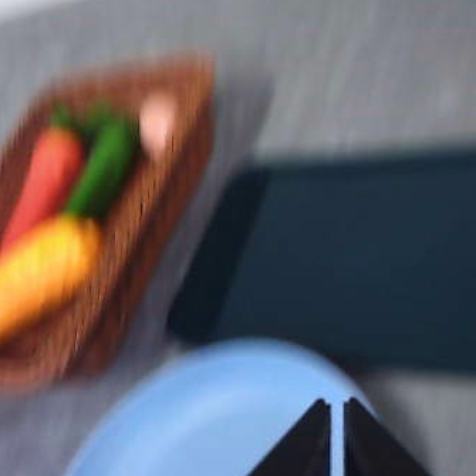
The plate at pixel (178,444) sideways from the fingers: how far in centimeters? Round it. Format: JSON Positive means left.
Answer:
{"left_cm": 9}
Euclidean distance, fingertips → the basket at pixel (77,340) in centimeters? Round it. Format: JSON
Answer:
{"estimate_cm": 29}
Forward distance along the gripper's pointing direction, fingertips to the green pepper at pixel (100,184) in centimeters? Round it. Format: JSON
Answer:
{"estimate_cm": 38}
